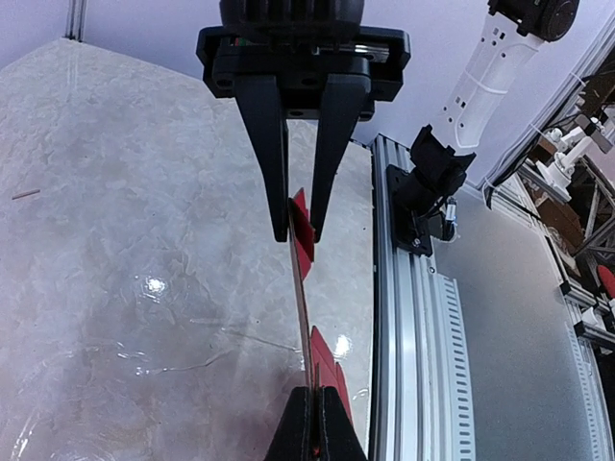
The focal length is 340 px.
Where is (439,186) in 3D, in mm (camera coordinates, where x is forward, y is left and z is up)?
(462, -188, 64)

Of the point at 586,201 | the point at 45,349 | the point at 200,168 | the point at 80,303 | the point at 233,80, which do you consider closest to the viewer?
the point at 233,80

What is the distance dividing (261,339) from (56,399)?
0.645 feet

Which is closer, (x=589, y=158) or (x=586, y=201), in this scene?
(x=589, y=158)

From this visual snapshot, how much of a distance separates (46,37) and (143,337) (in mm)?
665

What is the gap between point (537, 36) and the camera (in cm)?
26.9

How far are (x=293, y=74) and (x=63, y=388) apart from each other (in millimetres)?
279

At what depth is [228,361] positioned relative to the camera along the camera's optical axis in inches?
11.12

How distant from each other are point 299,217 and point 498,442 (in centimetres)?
39.5

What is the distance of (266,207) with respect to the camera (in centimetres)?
42.4

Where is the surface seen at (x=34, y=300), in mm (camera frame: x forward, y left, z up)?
(231, 246, -62)

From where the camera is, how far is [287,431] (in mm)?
69

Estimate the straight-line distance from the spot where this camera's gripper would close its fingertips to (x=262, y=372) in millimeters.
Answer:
214

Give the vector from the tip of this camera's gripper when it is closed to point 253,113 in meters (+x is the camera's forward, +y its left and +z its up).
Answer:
(0.046, 0.025, 0.102)

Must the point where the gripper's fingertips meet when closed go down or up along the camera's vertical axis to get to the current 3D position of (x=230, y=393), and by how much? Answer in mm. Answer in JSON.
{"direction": "down", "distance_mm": 89}

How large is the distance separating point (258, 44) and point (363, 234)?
1.171 feet

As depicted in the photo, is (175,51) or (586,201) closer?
(175,51)

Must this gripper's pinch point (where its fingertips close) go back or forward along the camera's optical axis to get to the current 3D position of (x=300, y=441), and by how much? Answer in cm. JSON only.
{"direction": "back", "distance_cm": 2.9}

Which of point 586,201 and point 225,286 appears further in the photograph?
point 586,201

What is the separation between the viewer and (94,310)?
255 millimetres

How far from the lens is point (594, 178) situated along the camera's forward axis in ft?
8.662

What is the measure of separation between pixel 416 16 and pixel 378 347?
1.804 feet

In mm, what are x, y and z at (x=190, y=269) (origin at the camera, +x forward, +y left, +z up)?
(326, 118, -38)

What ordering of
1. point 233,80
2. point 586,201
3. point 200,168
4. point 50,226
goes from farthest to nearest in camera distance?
1. point 586,201
2. point 200,168
3. point 50,226
4. point 233,80

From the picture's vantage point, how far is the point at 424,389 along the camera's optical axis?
339mm

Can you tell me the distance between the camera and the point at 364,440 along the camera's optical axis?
280mm

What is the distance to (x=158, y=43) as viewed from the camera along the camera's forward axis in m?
0.585
